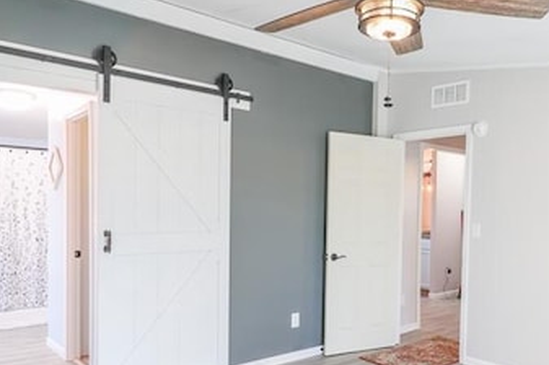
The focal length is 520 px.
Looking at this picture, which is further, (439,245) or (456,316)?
(439,245)

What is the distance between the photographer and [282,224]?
4451mm

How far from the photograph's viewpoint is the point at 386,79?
16.8ft

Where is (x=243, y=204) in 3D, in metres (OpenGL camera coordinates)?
(-0.23, -0.19, -4.22)

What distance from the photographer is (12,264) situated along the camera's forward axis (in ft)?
21.7

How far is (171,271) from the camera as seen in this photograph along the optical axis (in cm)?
381

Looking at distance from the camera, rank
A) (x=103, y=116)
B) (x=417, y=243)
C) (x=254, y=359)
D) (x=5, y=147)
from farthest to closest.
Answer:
(x=5, y=147) → (x=417, y=243) → (x=254, y=359) → (x=103, y=116)

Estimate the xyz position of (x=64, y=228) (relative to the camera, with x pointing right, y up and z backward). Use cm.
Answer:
(-180, -43, -483)

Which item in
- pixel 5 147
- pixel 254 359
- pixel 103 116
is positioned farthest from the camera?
pixel 5 147

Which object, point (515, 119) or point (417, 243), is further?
point (417, 243)

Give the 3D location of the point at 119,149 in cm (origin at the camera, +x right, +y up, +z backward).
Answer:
(-99, 20, -363)

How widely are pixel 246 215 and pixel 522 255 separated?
2253mm

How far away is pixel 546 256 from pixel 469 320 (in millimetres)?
903

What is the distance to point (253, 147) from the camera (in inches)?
169

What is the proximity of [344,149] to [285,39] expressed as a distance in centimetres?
104

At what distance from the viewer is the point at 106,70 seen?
3582mm

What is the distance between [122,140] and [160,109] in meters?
0.35

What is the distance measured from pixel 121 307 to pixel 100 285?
0.66ft

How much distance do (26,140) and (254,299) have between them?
416 cm

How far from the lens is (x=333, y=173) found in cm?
463

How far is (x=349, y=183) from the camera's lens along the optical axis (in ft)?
15.4

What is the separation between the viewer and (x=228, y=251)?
13.4 feet

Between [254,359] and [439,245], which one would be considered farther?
[439,245]
